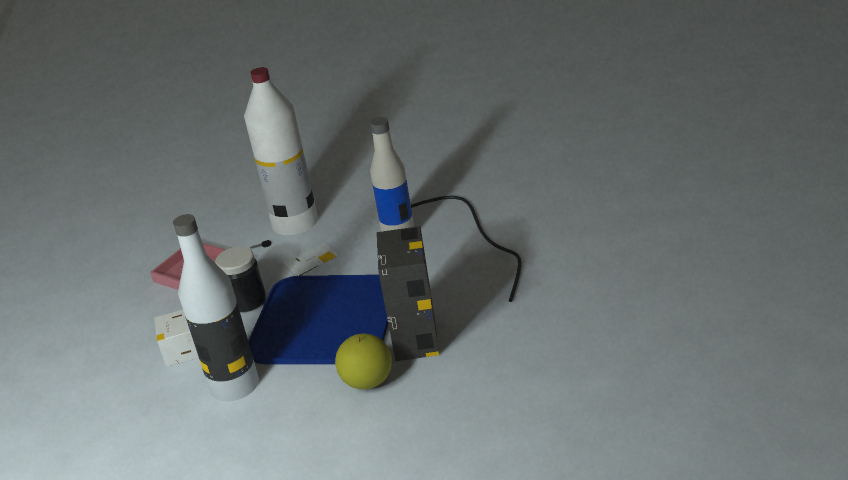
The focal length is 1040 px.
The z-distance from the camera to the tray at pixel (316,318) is 1.69 m.
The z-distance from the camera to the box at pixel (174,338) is 1.62 m.
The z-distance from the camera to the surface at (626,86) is 2.23 m.
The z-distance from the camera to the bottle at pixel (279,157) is 1.82 m.
